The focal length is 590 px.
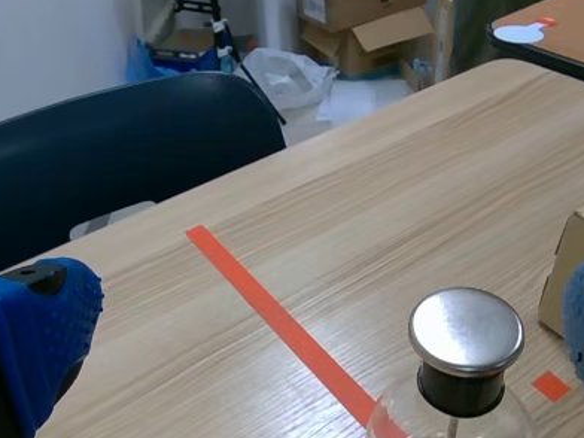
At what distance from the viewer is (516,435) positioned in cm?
28.7

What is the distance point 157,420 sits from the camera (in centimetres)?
40.3

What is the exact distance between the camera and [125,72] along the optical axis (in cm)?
196.5

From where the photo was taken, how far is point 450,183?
23.53 inches

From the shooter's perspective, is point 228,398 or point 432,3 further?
point 432,3

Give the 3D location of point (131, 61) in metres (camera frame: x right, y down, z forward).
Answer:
(-0.533, -0.522, 1.978)

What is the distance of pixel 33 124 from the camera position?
0.631m

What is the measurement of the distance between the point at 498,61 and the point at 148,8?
156.3 cm

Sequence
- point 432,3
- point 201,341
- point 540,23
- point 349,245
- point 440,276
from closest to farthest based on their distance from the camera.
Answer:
1. point 201,341
2. point 440,276
3. point 349,245
4. point 540,23
5. point 432,3

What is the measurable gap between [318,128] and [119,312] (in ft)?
5.512

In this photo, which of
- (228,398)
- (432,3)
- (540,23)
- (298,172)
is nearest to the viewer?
(228,398)

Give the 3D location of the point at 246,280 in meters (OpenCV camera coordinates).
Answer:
(-0.040, 0.054, 0.509)

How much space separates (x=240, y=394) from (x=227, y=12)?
2321 millimetres

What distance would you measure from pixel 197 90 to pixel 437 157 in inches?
11.05

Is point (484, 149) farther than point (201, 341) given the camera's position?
Yes

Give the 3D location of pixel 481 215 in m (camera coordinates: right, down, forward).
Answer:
(0.179, -0.003, 0.555)

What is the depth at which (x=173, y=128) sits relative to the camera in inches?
26.19

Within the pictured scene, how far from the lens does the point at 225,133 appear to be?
68.2cm

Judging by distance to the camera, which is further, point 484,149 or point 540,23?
point 540,23

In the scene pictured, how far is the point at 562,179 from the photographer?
23.32 inches

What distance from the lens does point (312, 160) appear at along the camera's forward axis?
2.147 ft

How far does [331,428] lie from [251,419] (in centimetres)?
5.6

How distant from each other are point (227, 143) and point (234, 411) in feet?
1.172
